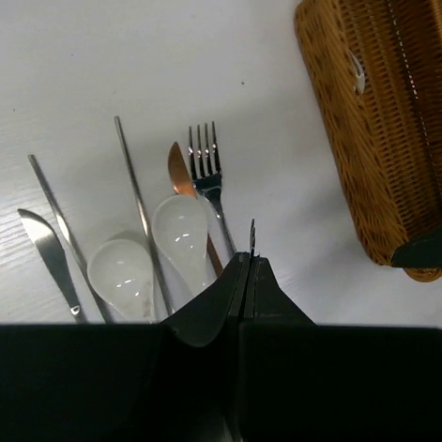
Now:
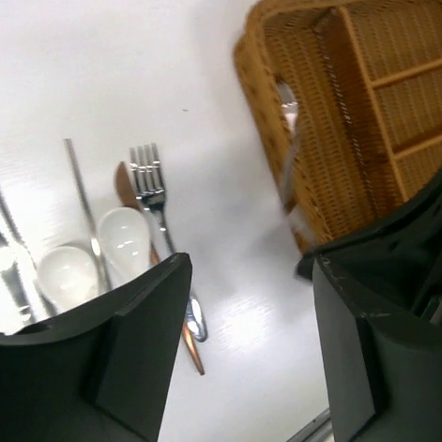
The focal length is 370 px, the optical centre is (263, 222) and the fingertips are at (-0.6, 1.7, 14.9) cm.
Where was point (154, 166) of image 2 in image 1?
[212, 150]
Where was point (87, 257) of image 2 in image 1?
[142, 250]
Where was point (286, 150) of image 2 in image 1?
[357, 131]
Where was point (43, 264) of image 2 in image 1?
[96, 259]
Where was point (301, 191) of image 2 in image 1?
[374, 180]
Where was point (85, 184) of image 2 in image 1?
[136, 167]
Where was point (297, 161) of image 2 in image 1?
[372, 145]
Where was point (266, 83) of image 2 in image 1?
[339, 53]
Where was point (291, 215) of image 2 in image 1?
[356, 204]
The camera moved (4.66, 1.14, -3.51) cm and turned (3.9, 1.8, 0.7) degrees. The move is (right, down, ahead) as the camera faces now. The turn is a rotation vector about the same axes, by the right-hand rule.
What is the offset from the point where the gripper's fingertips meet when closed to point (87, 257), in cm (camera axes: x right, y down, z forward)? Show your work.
Match in image 1: (142, 250)
Lens distortion: small
Without the rotation = (142, 250) rotated by (-3.9, -1.8, -0.7) degrees = (129, 278)
Shift in x = 129 - 87 = 42 px
Pixels from centre = 129 - 263 = -134 px
Depth = (focal length · move right - pixels from centre · move ahead) / shift = (370 · 4.66 - (-134) · (-3.51)) / 42 = (1724.2 - 470.34) / 42 = 1253.86 / 42 = 29.9 cm
Right of the camera = (x - centre x) · depth / focal length = (87 - 263) · 29.9 / 370 = -14.2 cm
Down from the camera = (y - centre y) · depth / focal length = (257 - 222) · 29.9 / 370 = 2.8 cm
From the fingertips = (right, down, depth) - fingertips = (-14.2, 2.8, 29.9) - (-0.6, 1.7, 14.9) = (-13.6, 1.1, 15.0) cm
Would the fingertips close on that exact spot? no
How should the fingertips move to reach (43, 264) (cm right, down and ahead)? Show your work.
Match in image 1: (96, 259)
Lens distortion: small
Without the rotation = (96, 259) rotated by (-3.9, -1.8, -0.7) degrees = (81, 288)
Shift in x = 81 - 43 = 38 px
Pixels from centre = 81 - 263 = -182 px
Depth = (focal length · move right - pixels from centre · move ahead) / shift = (370 · 4.66 - (-182) · (-3.51)) / 38 = (1724.2 - 638.82) / 38 = 1085.38 / 38 = 28.6 cm
Right of the camera ≈ -17.2 cm
Down from the camera ≈ 3.3 cm
From the fingertips = (right, down, depth) - fingertips = (-17.2, 3.3, 28.6) - (-0.6, 1.7, 14.9) = (-16.6, 1.6, 13.7) cm
Would the fingertips close on that exact spot? no
